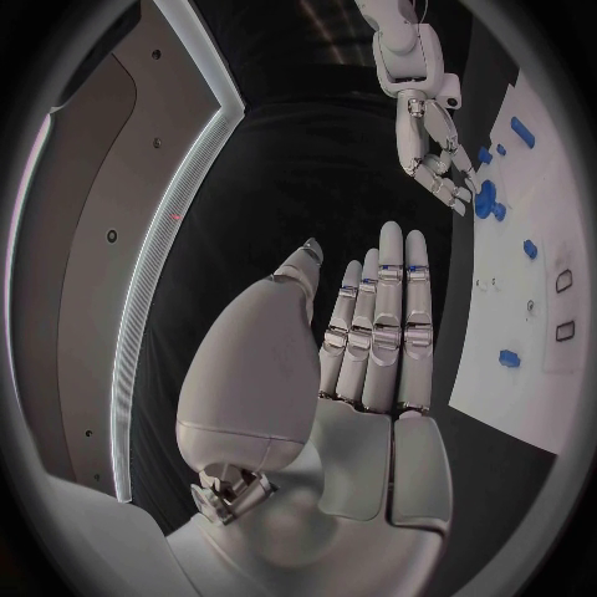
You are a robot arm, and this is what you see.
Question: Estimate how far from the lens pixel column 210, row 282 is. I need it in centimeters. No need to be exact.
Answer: About 71 cm from the camera.

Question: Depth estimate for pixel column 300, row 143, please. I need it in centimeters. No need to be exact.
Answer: About 75 cm from the camera.

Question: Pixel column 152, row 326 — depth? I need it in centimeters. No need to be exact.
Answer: Roughly 83 cm.

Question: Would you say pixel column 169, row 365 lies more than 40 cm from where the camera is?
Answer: yep

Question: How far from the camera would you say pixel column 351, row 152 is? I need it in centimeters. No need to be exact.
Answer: It's 67 cm away.

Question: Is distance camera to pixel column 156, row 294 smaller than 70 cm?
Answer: nope

